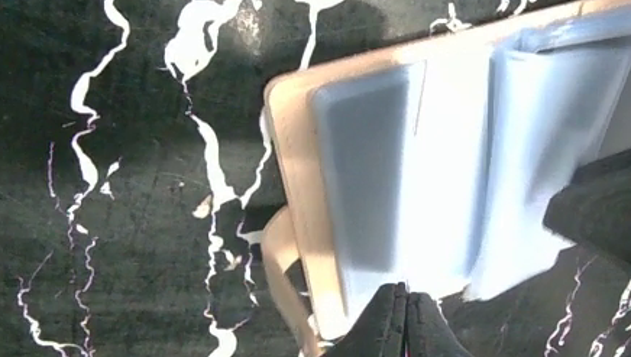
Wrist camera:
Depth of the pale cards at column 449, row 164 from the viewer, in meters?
Around 0.203 m.
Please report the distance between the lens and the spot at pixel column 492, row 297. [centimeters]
Around 25.3 cm.
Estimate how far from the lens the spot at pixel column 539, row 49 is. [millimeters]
Around 192 mm.
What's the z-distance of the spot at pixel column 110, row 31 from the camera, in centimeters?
Around 15.4 cm.
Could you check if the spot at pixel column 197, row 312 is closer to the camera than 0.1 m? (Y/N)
N.
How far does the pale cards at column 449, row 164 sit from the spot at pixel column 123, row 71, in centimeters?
Around 10.1 cm.
